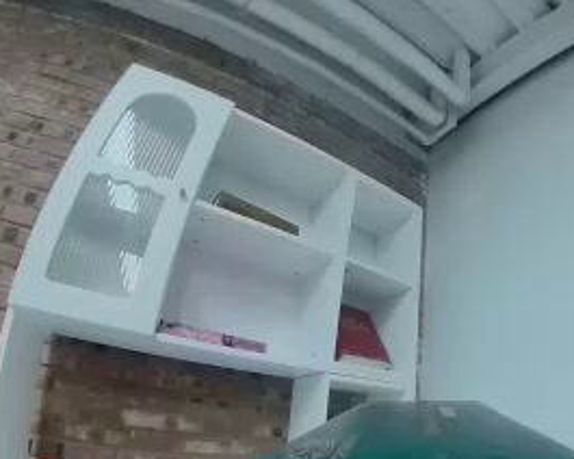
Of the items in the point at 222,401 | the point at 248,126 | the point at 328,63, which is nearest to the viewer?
the point at 222,401

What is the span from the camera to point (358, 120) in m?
1.757

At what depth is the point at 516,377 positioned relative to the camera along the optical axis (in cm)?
80.3

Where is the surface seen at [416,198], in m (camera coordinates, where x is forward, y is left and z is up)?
(1.691, -0.664, 0.193)

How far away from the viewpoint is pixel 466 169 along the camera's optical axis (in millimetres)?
1521

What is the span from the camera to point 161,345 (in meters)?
0.731

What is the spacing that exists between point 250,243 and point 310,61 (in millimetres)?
983

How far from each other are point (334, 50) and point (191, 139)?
832 mm

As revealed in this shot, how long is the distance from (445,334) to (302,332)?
0.653 meters

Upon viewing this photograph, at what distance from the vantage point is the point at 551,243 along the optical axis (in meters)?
0.908

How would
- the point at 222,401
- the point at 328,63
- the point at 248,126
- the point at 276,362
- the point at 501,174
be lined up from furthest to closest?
the point at 328,63, the point at 501,174, the point at 248,126, the point at 222,401, the point at 276,362

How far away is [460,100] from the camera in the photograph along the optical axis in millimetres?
1403

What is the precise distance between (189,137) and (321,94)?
1004mm

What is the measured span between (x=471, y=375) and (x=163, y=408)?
41.19 inches

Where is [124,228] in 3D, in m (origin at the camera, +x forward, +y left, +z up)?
(0.752, 0.350, 0.016)

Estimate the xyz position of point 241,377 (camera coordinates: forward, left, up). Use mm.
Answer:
(983, 162, -443)

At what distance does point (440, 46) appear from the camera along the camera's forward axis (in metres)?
1.613

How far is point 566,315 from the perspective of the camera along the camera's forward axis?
73.9cm

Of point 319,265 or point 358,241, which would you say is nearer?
point 319,265

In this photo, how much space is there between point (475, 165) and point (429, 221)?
0.366m

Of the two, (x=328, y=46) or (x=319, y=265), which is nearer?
(x=319, y=265)

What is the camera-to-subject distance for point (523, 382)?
2.540 feet

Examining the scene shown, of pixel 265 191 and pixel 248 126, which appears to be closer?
pixel 248 126
